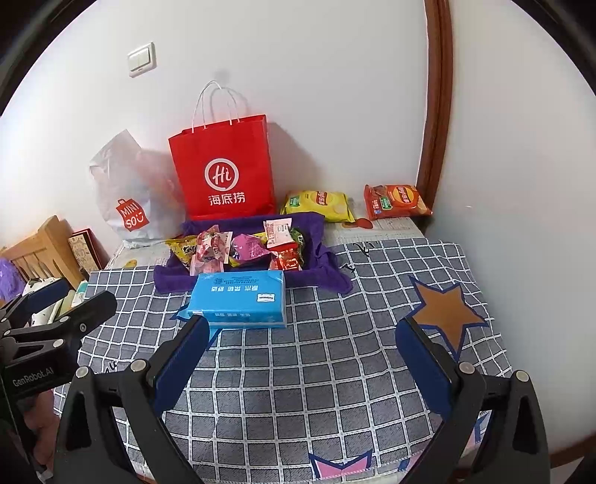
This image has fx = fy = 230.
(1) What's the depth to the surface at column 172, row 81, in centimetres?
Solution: approx. 38.7 centimetres
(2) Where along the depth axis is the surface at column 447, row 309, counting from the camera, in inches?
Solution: approx. 14.0 inches
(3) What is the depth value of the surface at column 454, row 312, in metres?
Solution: approx. 0.347 metres
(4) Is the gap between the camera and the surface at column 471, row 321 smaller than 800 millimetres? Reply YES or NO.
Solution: YES
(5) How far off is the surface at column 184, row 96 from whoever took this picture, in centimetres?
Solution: approx. 42.5 centimetres
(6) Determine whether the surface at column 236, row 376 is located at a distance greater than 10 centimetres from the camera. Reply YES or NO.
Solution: YES
